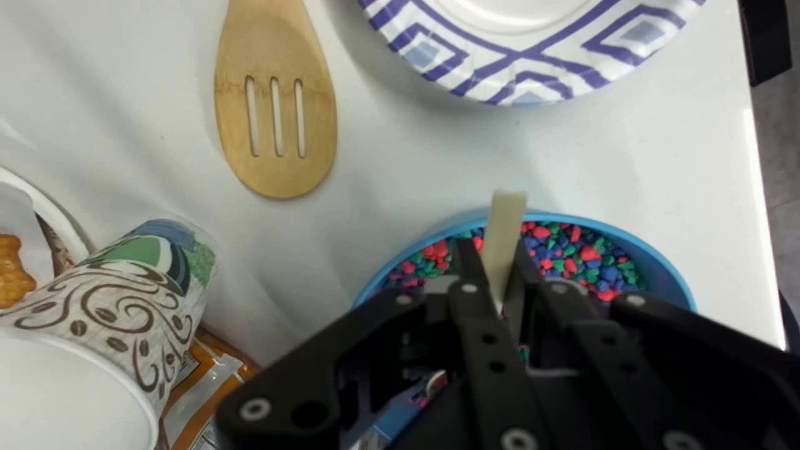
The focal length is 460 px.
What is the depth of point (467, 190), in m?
0.254
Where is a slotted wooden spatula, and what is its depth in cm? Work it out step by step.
Pixel: (275, 59)
Endpoints: (214, 100), (335, 100)
Size in the image = 335 - 214 = 121 px
Physical size ≈ 5.9 cm
Distance from the camera = focal length · physical size / size in the image = 460 · 5.9 / 121 = 22.4 cm
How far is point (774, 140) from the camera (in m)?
1.120
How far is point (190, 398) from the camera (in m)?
0.287
